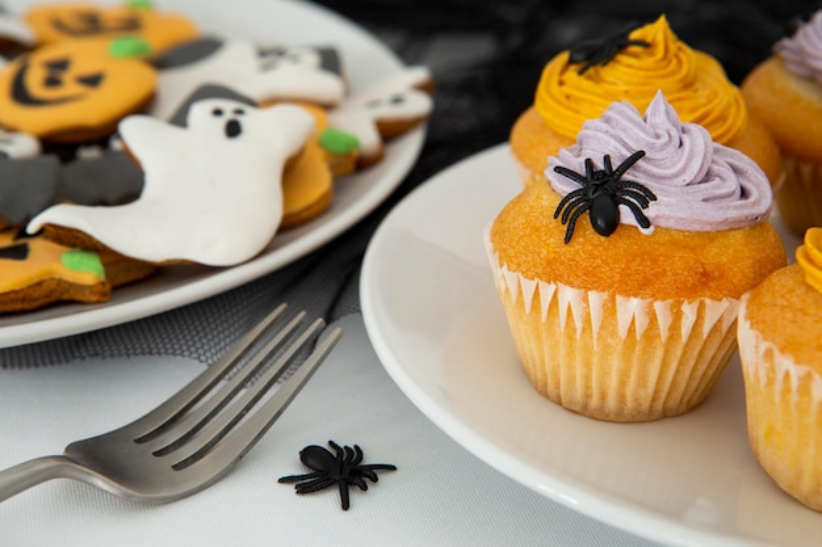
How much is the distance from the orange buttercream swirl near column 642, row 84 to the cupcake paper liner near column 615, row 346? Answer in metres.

0.082

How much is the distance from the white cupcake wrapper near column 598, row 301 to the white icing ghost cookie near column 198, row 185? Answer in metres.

0.124

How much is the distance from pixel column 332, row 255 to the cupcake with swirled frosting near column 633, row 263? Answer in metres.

0.130

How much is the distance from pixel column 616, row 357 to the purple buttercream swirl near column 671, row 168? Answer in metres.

0.047

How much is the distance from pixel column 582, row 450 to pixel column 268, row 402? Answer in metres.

0.077

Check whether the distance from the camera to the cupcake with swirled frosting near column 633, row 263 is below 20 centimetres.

No.

